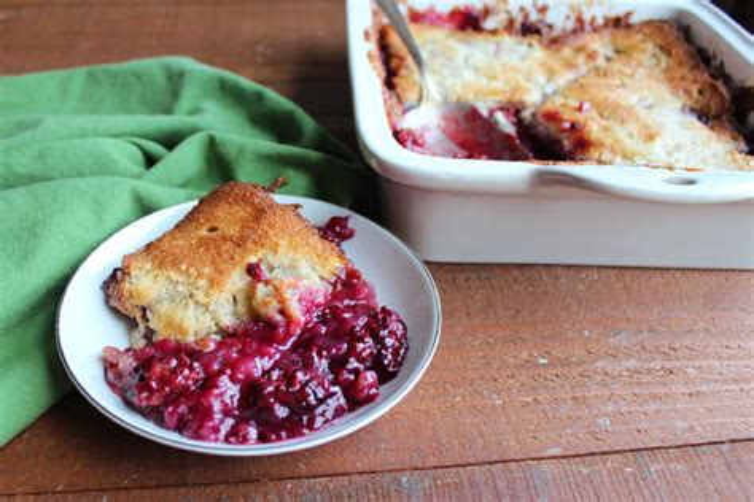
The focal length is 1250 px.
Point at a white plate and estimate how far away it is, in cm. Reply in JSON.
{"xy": [112, 329], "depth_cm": 53.2}
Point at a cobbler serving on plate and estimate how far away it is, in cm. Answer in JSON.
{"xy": [248, 323], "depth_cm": 52.3}
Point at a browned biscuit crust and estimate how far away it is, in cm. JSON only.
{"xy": [218, 262], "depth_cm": 53.1}
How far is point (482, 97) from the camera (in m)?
0.668
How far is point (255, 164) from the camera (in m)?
0.633
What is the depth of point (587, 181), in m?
0.552
